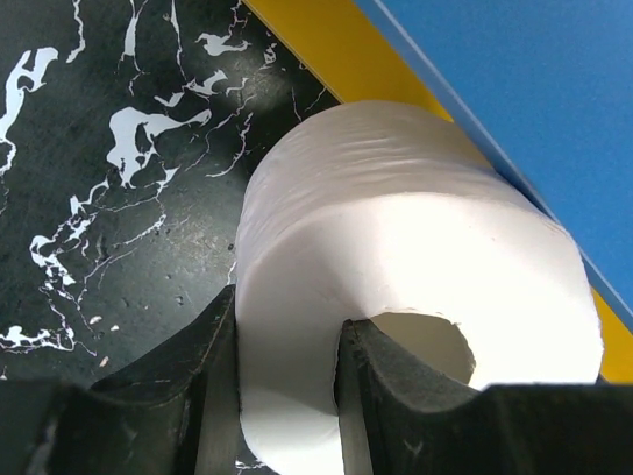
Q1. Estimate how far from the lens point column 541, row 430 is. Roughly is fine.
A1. Roughly 4 cm.

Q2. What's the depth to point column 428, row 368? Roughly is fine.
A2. Roughly 9 cm.

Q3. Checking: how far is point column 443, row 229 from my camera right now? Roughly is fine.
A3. Roughly 11 cm.

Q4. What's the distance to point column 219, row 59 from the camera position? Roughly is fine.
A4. Roughly 22 cm.

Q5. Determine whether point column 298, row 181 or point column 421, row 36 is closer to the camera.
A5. Point column 421, row 36.

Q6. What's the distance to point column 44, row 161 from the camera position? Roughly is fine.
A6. Roughly 22 cm.

